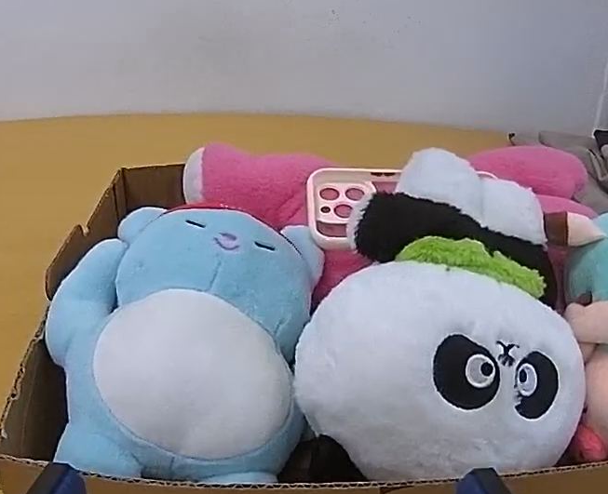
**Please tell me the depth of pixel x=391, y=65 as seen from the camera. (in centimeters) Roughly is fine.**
It's about 96 centimeters away.

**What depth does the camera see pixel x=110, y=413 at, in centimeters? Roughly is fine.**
I'd say 25 centimeters.

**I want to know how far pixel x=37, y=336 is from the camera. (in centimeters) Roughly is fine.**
About 29 centimeters from the camera.

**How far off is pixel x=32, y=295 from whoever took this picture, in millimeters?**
The camera is 459 millimeters from pixel x=32, y=295.

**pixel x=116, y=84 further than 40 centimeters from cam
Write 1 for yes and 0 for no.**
1

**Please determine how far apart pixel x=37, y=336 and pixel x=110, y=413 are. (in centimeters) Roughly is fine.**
About 8 centimeters apart.

